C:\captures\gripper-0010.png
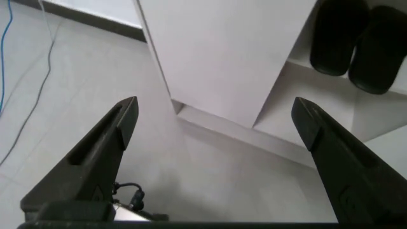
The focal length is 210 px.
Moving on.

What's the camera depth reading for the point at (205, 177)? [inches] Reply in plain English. About 26.1 inches.
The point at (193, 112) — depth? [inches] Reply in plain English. Roughly 29.2 inches.
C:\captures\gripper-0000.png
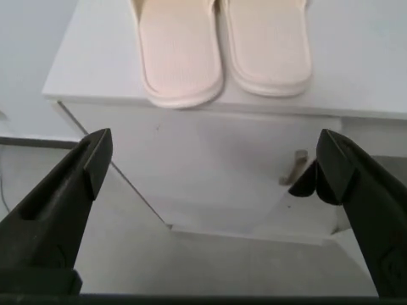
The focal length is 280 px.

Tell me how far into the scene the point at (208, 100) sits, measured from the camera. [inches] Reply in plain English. Estimated at 10.9 inches.
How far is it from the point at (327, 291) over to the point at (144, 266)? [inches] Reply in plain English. Around 22.4 inches, point to point.
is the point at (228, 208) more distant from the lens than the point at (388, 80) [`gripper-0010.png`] Yes.
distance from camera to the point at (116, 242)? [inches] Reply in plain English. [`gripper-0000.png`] Approximately 36.8 inches.
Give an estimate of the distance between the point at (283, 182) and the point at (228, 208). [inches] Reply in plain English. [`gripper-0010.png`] Somewhere around 7.5 inches.
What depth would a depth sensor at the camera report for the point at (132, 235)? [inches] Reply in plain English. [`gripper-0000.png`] Close to 37.0 inches.
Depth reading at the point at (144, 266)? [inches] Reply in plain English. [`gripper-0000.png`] The camera is 35.4 inches from the point at (144, 266).
